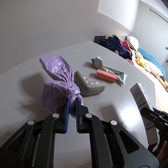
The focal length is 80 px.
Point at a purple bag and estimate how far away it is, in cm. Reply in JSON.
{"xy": [58, 82], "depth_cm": 11.2}
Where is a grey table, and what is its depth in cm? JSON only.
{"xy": [117, 103], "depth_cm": 18.4}
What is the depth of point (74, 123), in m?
0.143
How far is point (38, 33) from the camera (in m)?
0.225
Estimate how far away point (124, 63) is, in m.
0.337
